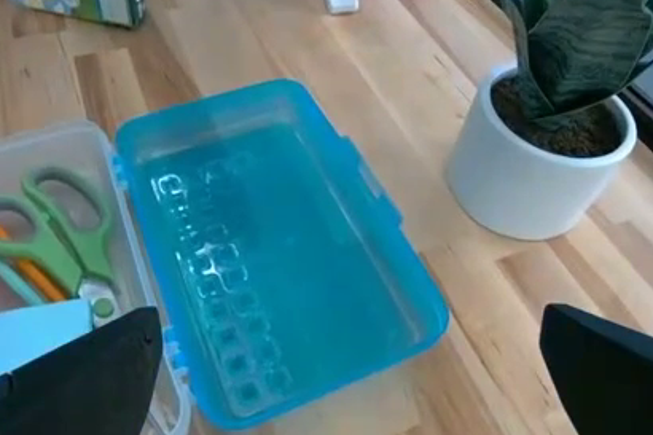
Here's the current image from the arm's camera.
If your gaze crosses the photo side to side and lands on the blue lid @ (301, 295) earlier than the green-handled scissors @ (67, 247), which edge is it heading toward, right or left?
Left
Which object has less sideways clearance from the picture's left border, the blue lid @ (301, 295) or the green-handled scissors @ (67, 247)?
The green-handled scissors
